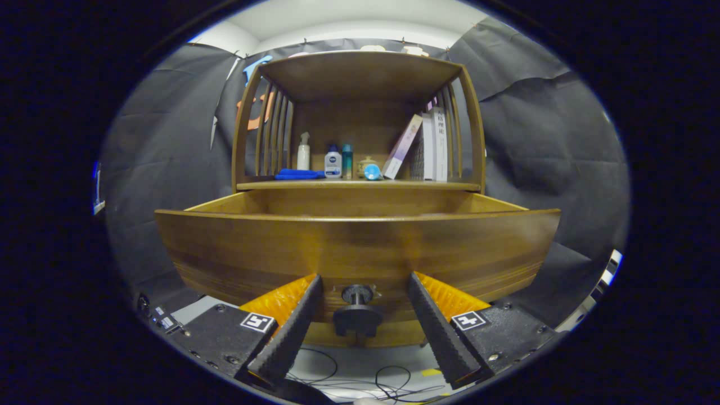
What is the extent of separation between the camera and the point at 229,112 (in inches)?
32.47

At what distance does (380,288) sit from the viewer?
0.148m

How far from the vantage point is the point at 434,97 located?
1.704 ft

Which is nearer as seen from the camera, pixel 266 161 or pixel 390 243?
pixel 390 243

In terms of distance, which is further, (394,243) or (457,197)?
(457,197)

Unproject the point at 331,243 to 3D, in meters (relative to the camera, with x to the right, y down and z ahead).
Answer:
(-0.026, 0.035, 0.136)

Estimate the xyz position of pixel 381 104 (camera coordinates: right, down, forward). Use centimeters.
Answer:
(6.8, -47.1, 63.1)

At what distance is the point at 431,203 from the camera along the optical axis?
1.358 feet

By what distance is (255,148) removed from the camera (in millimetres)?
884

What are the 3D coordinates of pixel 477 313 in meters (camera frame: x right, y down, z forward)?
(0.059, 0.065, 0.063)

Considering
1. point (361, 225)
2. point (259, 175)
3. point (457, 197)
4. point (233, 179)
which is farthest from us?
point (259, 175)

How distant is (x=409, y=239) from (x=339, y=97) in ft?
2.285

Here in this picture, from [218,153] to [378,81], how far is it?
1110 mm

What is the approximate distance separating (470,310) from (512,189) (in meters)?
0.943

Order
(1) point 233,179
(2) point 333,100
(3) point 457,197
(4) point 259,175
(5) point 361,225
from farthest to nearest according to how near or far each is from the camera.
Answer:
(2) point 333,100
(4) point 259,175
(3) point 457,197
(1) point 233,179
(5) point 361,225

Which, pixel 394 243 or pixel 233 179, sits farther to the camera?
pixel 233 179

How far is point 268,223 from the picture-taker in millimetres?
129

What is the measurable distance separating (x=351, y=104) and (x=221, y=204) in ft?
2.094

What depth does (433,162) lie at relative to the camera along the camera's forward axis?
501 mm

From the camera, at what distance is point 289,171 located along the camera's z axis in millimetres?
528

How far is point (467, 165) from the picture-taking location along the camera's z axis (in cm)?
92.1

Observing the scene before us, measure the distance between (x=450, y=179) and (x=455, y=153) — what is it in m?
0.094

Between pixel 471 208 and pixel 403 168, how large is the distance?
1.242ft
